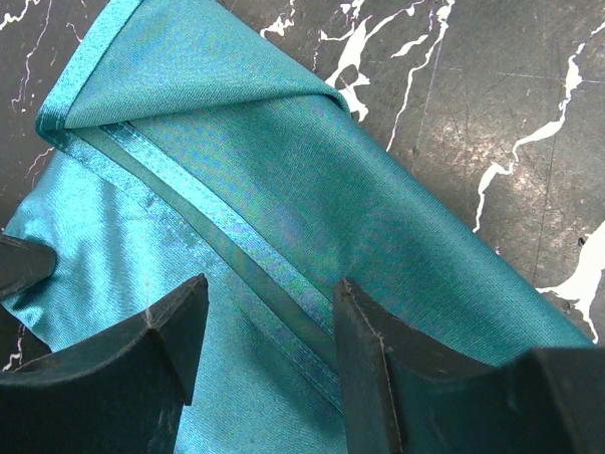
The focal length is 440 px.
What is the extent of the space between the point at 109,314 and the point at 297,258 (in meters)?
0.09

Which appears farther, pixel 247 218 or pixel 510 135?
pixel 247 218

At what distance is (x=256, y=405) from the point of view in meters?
0.17

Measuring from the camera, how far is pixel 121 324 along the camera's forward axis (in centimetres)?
9.8

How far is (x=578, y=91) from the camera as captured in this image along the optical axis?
0.13 metres

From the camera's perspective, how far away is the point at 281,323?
0.16 m

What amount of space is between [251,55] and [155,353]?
0.341 ft

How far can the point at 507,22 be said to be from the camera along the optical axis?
0.14m

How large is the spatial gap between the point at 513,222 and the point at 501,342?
0.04 metres

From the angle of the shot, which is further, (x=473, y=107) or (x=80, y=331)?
(x=80, y=331)

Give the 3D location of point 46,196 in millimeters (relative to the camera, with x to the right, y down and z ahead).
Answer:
(-115, -14, 191)

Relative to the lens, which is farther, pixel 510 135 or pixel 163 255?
pixel 163 255

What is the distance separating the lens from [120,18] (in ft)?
0.53

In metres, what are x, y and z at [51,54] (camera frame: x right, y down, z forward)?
(-0.116, -0.079, 0.197)

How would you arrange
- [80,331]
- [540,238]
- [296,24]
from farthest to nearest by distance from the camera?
[80,331] > [296,24] > [540,238]

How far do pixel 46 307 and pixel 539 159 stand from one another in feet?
0.67

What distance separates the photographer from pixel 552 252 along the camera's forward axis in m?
0.14

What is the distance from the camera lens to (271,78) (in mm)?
145

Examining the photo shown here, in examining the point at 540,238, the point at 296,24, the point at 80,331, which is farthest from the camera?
the point at 80,331

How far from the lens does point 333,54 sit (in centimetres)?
15.4

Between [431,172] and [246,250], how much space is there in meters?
0.07

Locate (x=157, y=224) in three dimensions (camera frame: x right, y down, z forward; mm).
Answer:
(-59, -1, 174)

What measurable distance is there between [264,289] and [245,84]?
0.07m
